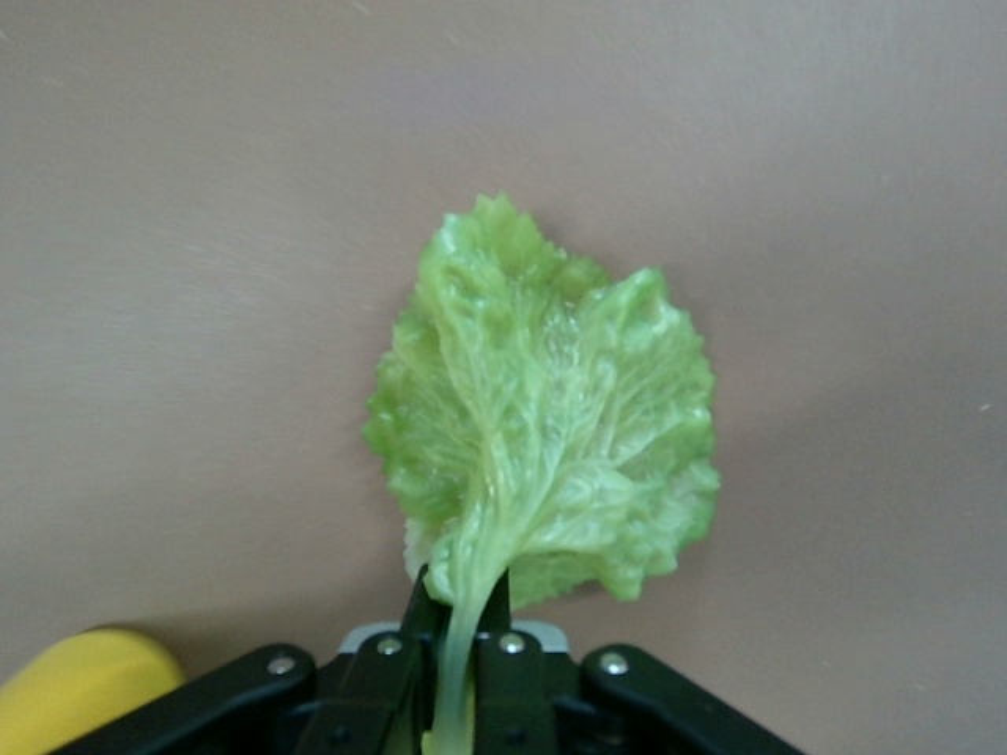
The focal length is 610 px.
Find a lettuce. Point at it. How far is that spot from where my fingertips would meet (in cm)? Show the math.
Where the fingertips would meet: at (467, 602), depth: about 16.4 cm
Lettuce: at (540, 425), depth: about 14.2 cm
Ahead = object depth - fingertip depth = 14.2 - 16.4 = -2.2 cm
Right of the fingertips: about 1.8 cm
Down from the fingertips: about -4.9 cm
Straight-line distance = sqrt(ahead^2 + right^2 + down^2) = sqrt((-2.2)^2 + 1.8^2 + (-4.9)^2) = 5.7 cm
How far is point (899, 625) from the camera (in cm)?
19.1
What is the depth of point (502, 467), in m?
0.14
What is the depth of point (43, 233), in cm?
17.1
